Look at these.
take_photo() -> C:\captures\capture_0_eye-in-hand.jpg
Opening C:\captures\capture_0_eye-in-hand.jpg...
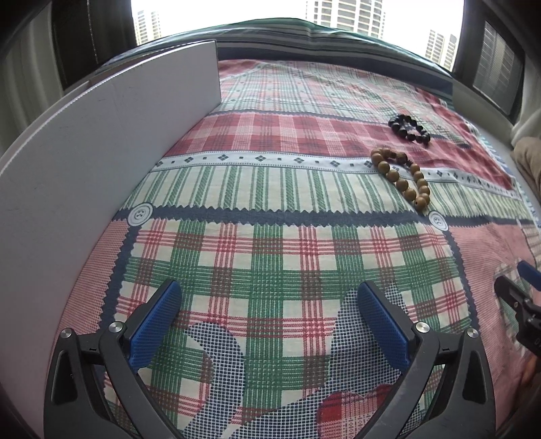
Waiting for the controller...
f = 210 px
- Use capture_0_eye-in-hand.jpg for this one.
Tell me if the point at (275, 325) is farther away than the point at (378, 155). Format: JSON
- {"estimate": false}
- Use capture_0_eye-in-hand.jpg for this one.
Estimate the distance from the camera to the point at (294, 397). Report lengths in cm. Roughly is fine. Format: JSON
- {"estimate_cm": 7}
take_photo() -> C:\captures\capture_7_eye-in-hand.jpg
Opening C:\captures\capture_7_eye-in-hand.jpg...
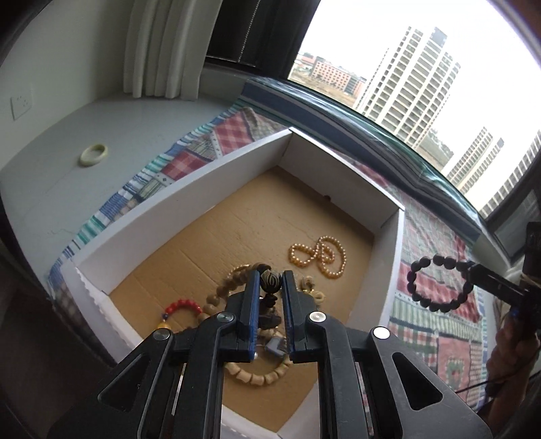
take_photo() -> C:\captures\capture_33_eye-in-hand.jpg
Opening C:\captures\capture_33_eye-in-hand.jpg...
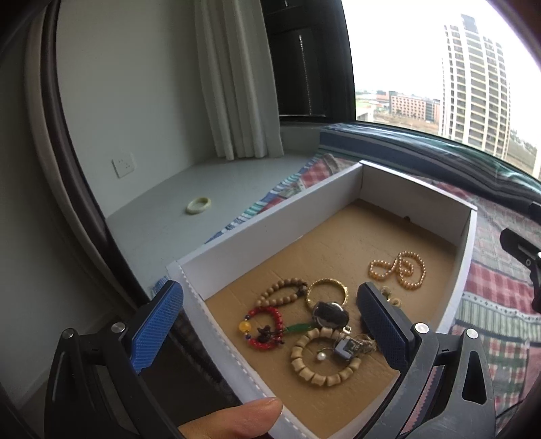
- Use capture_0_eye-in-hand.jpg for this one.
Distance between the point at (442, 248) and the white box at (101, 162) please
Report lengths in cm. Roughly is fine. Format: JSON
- {"estimate_cm": 26}
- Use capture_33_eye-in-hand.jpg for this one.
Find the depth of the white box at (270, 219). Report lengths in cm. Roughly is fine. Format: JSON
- {"estimate_cm": 34}
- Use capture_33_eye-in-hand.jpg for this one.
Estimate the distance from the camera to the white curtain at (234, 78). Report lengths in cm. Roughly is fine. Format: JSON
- {"estimate_cm": 67}
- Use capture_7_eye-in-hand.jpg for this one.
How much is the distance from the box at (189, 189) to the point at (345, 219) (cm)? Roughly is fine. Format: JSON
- {"estimate_cm": 33}
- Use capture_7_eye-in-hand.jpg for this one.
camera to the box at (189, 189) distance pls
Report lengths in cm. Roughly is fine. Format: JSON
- {"estimate_cm": 25}
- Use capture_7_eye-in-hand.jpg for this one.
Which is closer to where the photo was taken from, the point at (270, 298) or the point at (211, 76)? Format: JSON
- {"estimate": "point at (270, 298)"}
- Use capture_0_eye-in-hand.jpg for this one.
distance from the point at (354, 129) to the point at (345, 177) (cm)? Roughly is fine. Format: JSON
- {"estimate_cm": 10}
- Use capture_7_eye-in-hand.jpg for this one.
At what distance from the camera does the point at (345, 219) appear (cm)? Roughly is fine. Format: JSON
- {"estimate_cm": 44}
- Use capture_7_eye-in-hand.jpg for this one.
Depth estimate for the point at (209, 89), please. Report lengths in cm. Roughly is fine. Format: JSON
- {"estimate_cm": 64}
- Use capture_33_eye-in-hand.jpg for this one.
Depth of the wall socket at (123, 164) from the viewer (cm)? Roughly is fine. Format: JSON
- {"estimate_cm": 69}
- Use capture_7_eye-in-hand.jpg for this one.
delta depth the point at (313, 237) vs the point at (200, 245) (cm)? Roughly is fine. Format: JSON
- {"estimate_cm": 8}
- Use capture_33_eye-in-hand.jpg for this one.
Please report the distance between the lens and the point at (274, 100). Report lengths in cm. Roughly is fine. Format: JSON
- {"estimate_cm": 71}
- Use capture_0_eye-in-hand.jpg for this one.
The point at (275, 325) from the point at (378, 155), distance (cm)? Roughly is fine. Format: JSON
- {"estimate_cm": 16}
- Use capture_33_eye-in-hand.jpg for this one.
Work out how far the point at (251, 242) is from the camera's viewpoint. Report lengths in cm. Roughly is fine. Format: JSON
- {"estimate_cm": 34}
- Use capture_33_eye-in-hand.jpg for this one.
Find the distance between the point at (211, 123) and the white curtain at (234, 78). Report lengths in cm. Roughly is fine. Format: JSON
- {"estimate_cm": 25}
